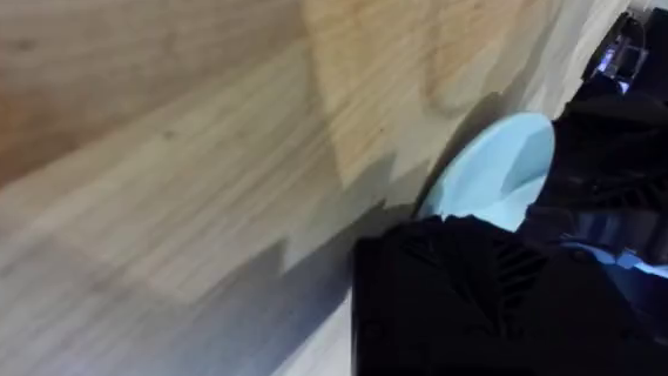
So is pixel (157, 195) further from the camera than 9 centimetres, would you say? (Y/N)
N
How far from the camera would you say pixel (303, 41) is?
Approx. 7.7 centimetres
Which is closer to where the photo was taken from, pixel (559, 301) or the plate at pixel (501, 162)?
Pixel (559, 301)
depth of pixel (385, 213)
Approx. 17.2 centimetres
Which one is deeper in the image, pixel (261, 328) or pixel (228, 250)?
Pixel (261, 328)
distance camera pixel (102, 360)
Approx. 7.2 centimetres
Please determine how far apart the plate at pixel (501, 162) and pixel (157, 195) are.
Approx. 17.3 centimetres
